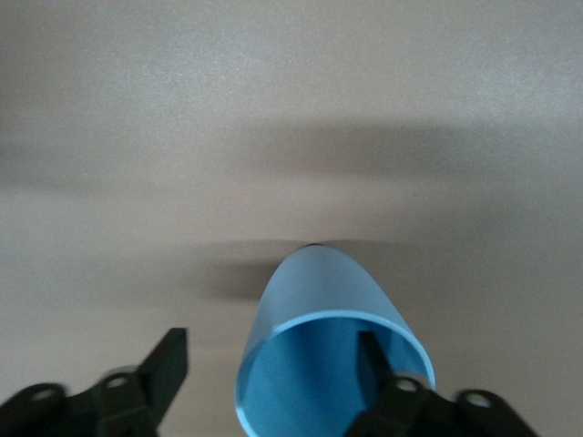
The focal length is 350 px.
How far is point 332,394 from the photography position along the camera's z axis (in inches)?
7.09

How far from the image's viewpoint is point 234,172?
216mm

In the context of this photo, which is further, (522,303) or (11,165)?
(522,303)

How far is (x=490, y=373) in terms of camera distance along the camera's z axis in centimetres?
26.2

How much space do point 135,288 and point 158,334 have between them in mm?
39

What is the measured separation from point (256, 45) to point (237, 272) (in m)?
0.139

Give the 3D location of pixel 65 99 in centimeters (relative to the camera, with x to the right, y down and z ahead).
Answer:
(-13.3, -7.1, 20.3)

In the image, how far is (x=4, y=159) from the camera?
21.4cm

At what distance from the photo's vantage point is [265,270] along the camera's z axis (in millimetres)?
236

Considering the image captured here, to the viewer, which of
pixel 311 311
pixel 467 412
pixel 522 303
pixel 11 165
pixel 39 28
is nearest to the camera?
pixel 467 412

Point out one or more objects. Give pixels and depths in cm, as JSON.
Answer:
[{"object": "blue cup", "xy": [319, 301], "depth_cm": 13.5}]

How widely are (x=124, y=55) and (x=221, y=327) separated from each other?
0.181 meters

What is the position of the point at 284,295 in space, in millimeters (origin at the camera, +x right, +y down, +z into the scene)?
(-4, 32, 155)

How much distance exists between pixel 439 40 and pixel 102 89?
193 millimetres

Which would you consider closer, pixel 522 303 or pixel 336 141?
pixel 336 141

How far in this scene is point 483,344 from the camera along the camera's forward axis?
0.834 ft

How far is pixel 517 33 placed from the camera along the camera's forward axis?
0.194 meters

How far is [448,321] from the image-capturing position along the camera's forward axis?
24.8cm
